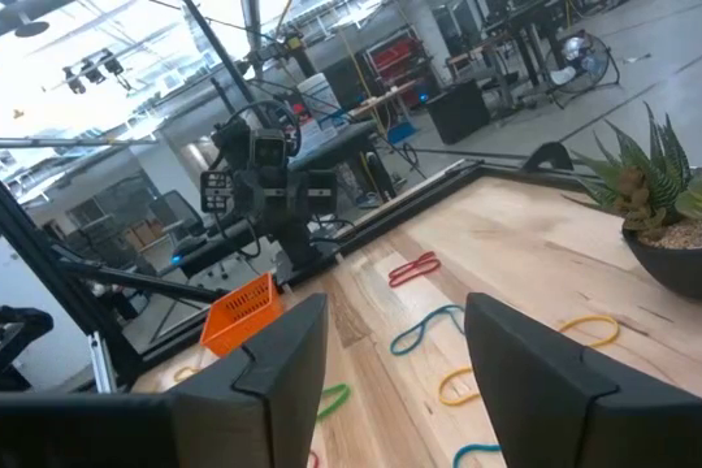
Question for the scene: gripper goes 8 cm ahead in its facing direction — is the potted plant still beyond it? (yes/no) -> Yes
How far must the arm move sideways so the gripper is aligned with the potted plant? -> Probably 21.6 cm to the right.
